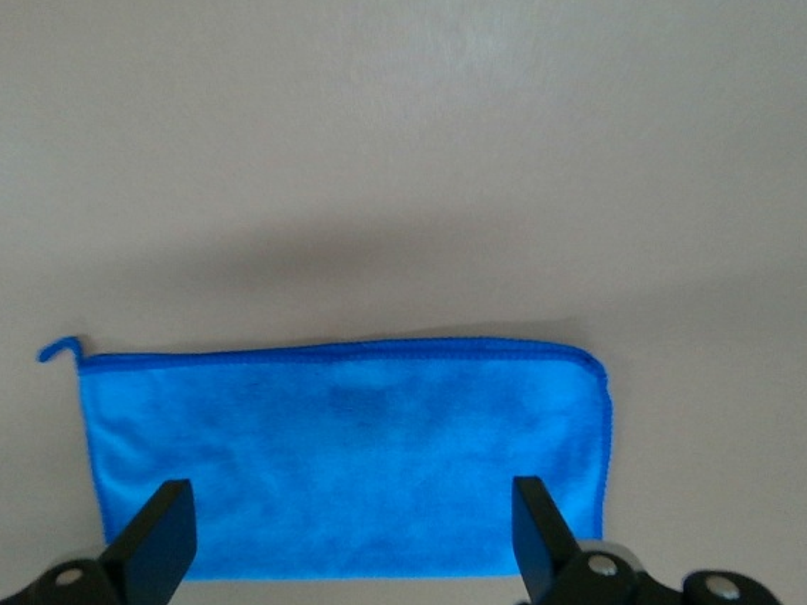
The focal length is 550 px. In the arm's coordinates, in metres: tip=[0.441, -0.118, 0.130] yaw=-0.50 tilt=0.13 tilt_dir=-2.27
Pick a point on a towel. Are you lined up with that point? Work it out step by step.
Towel: pixel (365, 458)
Going straight down, the gripper lands at: (373, 338)
Offset right in the image ~ -0.005 m
Offset up in the image ~ -0.072 m
Image right, in the arm's axes = (cos(yaw), sin(yaw)) = (cos(-0.50), sin(-0.50)) = (0.878, -0.479)
Image up, in the arm's axes = (-sin(yaw), cos(yaw)) = (0.479, 0.878)
Move = offset right * image right + offset up * image up = -0.005 * (0.878, -0.479) + (-0.072) * (0.479, 0.878) = (-0.039, -0.061) m
Goal = tip + move = (0.441, -0.118) + (-0.039, -0.061) = (0.402, -0.179) m
Distance to move = sqrt((-0.039)**2 + (-0.061)**2) = 0.072 m
Lined up (within 0.02 m)? 0.072 >= 0.02, so no
